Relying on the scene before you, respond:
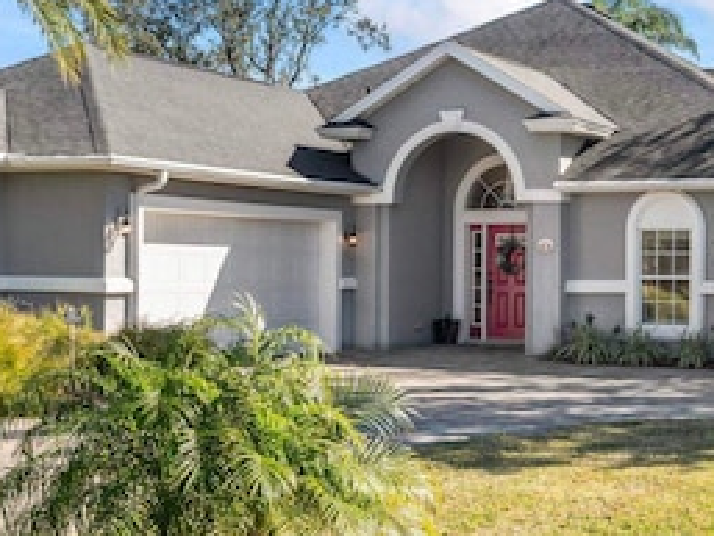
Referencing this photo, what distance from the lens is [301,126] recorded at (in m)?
23.6

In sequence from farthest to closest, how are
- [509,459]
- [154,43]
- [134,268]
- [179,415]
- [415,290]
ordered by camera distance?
1. [154,43]
2. [415,290]
3. [134,268]
4. [509,459]
5. [179,415]

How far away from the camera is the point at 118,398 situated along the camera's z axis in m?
5.29

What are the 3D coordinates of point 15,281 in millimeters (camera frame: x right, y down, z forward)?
(-5004, 200, 18974)

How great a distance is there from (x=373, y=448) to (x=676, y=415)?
28.7 ft

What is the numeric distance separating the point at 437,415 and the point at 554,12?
46.8 ft

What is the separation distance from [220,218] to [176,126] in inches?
63.7

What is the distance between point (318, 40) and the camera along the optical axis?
43744mm

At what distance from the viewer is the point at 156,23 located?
1689 inches

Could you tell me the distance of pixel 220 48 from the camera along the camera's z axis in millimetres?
42949

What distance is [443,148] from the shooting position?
2373 cm

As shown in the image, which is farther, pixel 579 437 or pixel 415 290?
pixel 415 290

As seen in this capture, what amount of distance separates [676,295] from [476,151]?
17.2 ft

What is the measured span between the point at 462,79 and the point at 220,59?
22.5 metres

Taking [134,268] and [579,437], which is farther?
[134,268]

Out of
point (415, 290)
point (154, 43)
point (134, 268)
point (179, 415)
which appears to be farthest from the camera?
point (154, 43)

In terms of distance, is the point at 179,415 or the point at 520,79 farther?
the point at 520,79

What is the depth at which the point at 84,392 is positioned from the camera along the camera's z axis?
5635mm

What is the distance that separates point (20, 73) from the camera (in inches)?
851

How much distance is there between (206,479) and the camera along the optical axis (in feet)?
16.6

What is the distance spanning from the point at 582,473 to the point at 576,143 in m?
12.2

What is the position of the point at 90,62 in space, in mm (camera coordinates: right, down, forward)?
(-4319, -3356, 20846)

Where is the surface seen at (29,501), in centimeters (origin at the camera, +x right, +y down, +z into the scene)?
(-143, 103, 568)
